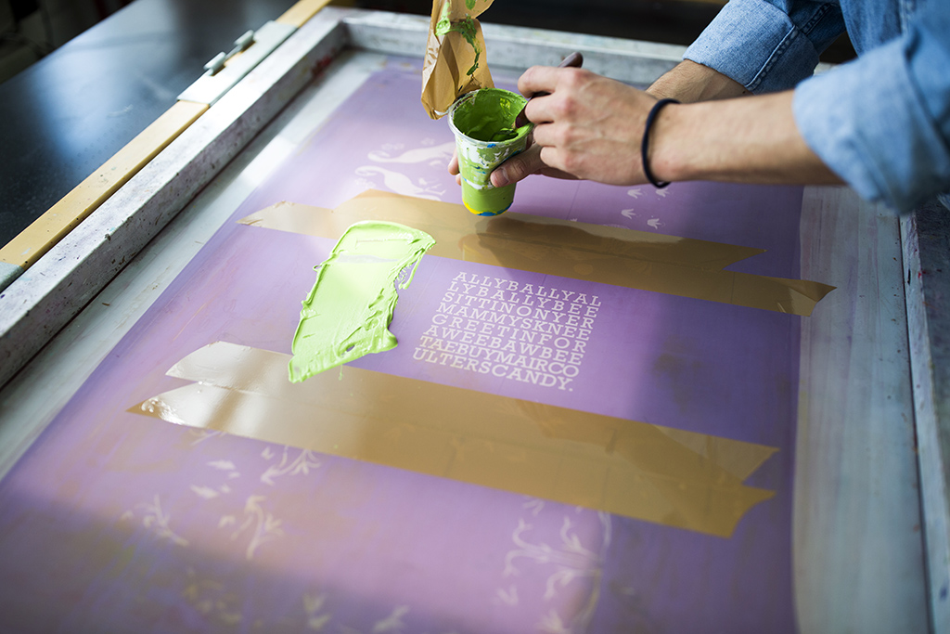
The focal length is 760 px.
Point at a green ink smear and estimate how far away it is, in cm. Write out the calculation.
Position in the image: (356, 296)
Edge pixels: (295, 382), (402, 226)
Size in the image = sqrt((402 - 295)**2 + (382 - 226)**2) = 189 px
Physical size ~ 15.7 cm
Distance = focal length * physical size / size in the image = 760 * 15.7 / 189 = 63.1 cm
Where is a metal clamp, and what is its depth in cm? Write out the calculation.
Position in the image: (236, 63)
Edge pixels: (179, 100), (289, 25)
Size in the image = sqrt((289 - 179)**2 + (100 - 25)**2) = 133 px
Physical size ~ 15.2 cm
Distance = focal length * physical size / size in the image = 760 * 15.2 / 133 = 86.9 cm
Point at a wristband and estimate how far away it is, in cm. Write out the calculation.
Position in the image: (647, 142)
Edge pixels: (649, 184), (657, 102)
Size in the image = sqrt((657 - 649)**2 + (184 - 102)**2) = 82 px
Physical size ~ 5.8 cm
Distance = focal length * physical size / size in the image = 760 * 5.8 / 82 = 53.8 cm
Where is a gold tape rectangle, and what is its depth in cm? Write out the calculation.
Position in the image: (471, 436)
Edge pixels: (134, 407), (770, 493)
Size in the image = sqrt((770 - 134)**2 + (493 - 407)**2) = 642 px
Physical size ~ 45.5 cm
Distance = focal length * physical size / size in the image = 760 * 45.5 / 642 = 53.9 cm
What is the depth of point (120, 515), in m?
0.51
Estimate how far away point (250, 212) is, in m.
0.71
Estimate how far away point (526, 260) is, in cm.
66.2
